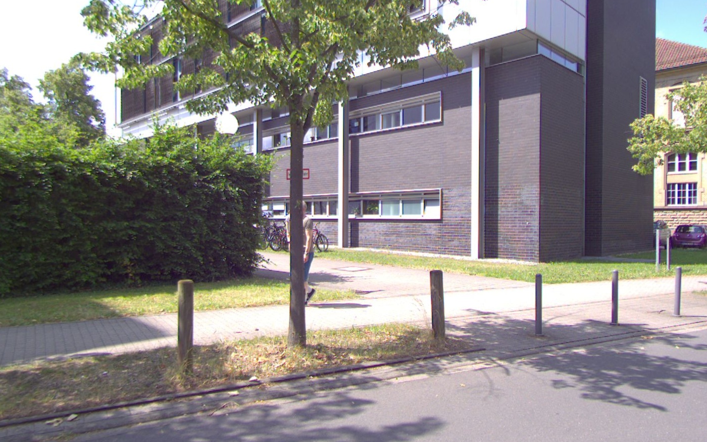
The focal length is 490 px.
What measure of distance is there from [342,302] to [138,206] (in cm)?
498

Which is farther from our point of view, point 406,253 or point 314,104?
point 406,253

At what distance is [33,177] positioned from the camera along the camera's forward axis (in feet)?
29.1

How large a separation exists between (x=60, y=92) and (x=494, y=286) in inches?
2146

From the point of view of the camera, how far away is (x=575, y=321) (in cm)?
734

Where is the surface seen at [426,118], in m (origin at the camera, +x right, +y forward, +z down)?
(3.01, 20.59, -4.06)

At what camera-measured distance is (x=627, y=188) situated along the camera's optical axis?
24.8 meters

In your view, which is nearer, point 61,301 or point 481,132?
point 61,301

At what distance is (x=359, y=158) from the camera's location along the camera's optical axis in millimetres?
23404

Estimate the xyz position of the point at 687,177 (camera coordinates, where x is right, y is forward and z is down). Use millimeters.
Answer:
(25152, 38068, -3130)

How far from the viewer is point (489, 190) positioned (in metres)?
18.7

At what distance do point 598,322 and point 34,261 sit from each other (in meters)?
9.61

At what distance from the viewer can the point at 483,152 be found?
18.8 meters

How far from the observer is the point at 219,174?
11.2m

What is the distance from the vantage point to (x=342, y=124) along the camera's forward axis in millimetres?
23667

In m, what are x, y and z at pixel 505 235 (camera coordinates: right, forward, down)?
(5.52, 18.22, 0.51)

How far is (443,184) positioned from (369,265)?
7.42 meters

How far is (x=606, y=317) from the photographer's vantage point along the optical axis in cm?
763

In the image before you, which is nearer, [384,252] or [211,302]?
[211,302]

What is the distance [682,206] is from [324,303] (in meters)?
39.1

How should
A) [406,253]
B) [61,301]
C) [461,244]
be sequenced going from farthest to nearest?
1. [461,244]
2. [406,253]
3. [61,301]

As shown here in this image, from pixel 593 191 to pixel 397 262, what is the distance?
38.6 ft

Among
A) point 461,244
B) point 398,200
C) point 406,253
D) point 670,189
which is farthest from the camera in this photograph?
point 670,189
